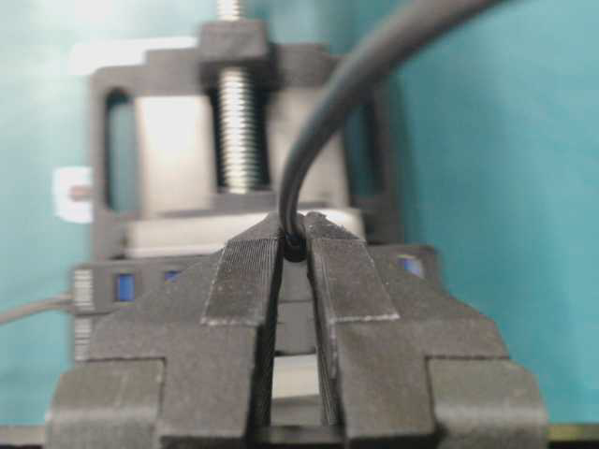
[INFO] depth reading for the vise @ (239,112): 11.5 inches
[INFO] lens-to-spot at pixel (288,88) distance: 12.2 inches
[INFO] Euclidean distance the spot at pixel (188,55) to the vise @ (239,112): 1.9 inches
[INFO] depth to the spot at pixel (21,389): 11.8 inches
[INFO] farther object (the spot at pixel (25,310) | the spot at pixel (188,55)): the spot at pixel (188,55)
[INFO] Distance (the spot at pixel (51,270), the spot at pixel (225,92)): 5.0 inches
